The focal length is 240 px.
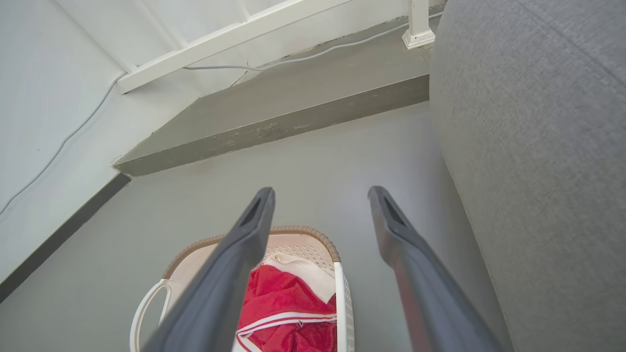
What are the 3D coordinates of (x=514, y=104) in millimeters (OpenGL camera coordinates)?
(145, 51, -168)

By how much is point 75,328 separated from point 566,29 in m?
0.95

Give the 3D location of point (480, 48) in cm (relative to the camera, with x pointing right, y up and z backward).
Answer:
(14.7, 11.2, -20.6)

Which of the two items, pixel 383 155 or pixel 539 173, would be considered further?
pixel 383 155

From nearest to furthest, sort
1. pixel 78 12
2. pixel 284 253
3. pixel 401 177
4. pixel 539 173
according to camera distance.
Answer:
pixel 539 173 → pixel 284 253 → pixel 401 177 → pixel 78 12

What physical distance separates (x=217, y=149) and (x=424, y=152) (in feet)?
1.85

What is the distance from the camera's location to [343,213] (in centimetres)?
47.3

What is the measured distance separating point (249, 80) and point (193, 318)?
2.770 ft

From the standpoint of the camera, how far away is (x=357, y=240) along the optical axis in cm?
43.3

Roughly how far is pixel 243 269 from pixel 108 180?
0.99 m

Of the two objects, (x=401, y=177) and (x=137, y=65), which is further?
(x=137, y=65)

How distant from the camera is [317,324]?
1.130 ft

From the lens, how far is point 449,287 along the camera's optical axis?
0.06 m

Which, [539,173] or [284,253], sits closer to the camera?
[539,173]

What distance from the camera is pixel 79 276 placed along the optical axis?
641mm

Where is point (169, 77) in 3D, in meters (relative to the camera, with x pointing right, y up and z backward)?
(-0.476, 0.326, -0.776)

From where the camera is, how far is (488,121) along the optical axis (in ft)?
0.65

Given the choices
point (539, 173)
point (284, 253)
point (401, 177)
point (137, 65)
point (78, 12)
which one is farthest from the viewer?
point (137, 65)

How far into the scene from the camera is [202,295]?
0.06 meters

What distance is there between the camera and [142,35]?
675 mm

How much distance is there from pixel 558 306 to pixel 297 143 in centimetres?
56.3

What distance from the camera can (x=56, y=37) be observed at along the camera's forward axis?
1.841ft

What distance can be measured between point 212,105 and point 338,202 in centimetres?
55.7
